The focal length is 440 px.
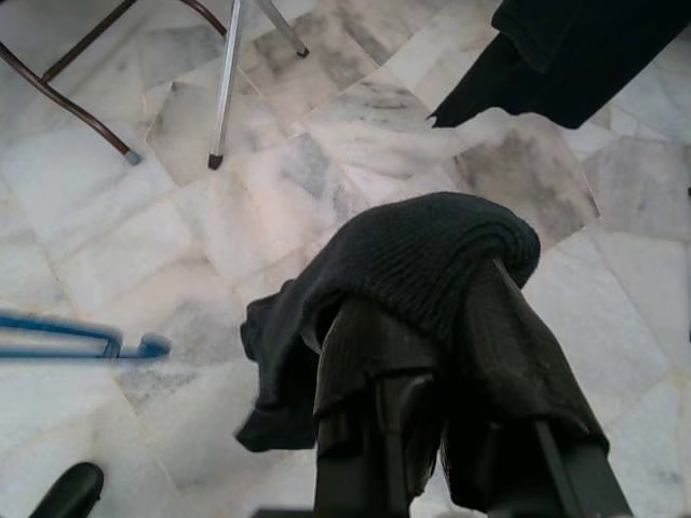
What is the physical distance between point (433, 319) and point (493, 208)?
29 mm

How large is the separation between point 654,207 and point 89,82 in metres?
1.380

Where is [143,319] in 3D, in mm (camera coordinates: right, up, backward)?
(-371, -119, -817)

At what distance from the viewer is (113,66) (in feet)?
3.636

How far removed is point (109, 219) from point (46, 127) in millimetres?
306

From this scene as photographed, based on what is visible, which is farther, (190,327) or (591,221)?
(591,221)

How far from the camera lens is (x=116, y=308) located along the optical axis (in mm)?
824

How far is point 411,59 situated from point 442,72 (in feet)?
0.299

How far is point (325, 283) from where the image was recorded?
0.244ft

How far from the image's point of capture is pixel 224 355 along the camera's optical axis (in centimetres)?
79.9

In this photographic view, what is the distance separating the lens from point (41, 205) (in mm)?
912

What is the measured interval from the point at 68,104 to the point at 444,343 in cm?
106.6

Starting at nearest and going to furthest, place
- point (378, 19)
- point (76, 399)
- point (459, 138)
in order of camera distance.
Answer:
point (76, 399) → point (459, 138) → point (378, 19)

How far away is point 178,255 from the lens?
0.882m

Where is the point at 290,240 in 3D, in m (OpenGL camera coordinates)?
(-0.111, 0.031, -0.916)

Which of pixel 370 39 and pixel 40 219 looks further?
pixel 370 39

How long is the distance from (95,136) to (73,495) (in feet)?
2.405

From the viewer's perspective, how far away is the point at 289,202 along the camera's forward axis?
95.8 centimetres

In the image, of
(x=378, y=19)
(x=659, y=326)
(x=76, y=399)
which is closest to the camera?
(x=76, y=399)

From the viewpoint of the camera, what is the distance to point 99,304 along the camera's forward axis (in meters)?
0.825

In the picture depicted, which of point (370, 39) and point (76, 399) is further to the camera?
point (370, 39)

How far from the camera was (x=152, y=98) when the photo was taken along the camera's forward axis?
1068 mm

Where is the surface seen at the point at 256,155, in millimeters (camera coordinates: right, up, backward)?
(-201, 226, -1010)
